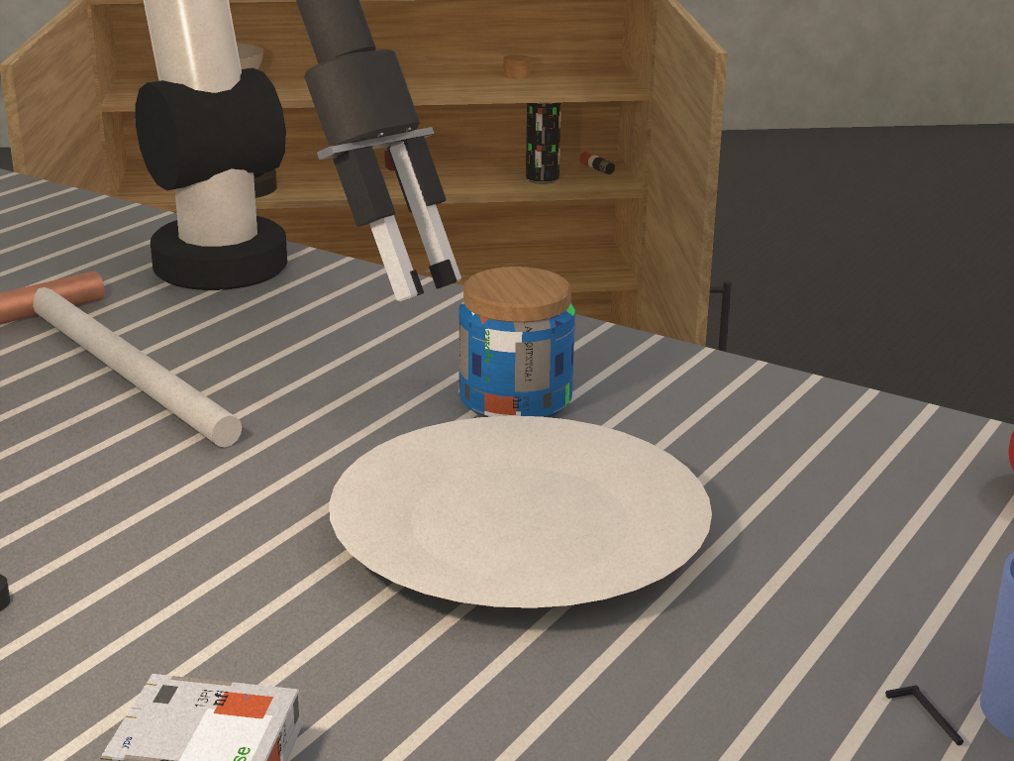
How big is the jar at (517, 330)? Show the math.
Real size ≈ 11.8 cm
Opposite edges: (517, 267), (517, 415)
Apparent size = 415 - 267 = 148 px
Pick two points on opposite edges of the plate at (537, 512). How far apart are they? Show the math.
Real size ≈ 25.2 cm
Opposite edges: (330, 512), (711, 512)
Apparent size = 711 - 330 = 381 px
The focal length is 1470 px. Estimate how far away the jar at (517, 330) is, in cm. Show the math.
Depth = focal length × real size / apparent size = 1470 × 11.8 / 148 = 117.2 cm
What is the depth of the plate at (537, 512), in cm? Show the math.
Depth = focal length × real size / apparent size = 1470 × 25.2 / 381 = 97.2 cm
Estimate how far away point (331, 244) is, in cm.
247.3
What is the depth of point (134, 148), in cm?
236.3
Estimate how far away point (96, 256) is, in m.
1.450
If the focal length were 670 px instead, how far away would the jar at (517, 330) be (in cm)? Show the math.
Depth = focal length × real size / apparent size = 670 × 11.8 / 148 = 53.4 cm
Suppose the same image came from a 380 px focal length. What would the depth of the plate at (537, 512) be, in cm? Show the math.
Depth = focal length × real size / apparent size = 380 × 25.2 / 381 = 25.1 cm
